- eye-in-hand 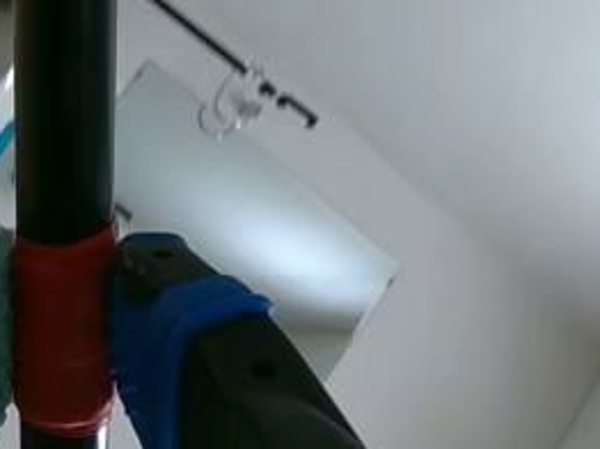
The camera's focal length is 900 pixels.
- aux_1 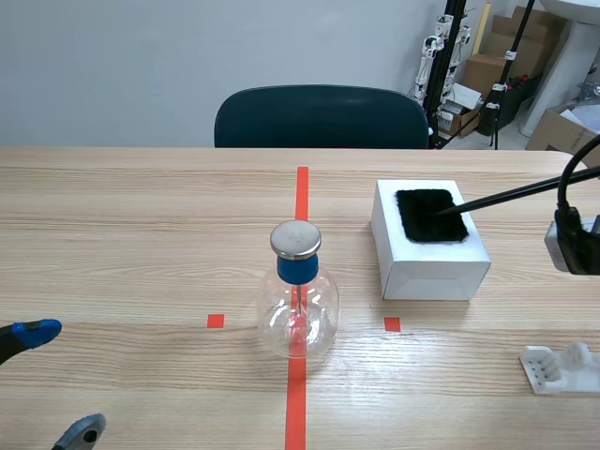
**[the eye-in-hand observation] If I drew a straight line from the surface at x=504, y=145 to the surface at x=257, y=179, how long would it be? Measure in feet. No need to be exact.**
2ft

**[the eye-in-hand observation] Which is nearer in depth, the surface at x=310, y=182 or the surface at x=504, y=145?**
The surface at x=504, y=145

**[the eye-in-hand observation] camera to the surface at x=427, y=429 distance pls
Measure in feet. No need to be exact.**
9ft

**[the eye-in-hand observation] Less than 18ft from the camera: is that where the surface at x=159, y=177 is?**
Yes

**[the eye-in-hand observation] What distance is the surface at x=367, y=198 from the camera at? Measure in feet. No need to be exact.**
9ft

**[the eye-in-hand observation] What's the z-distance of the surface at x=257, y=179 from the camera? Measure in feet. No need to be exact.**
9ft

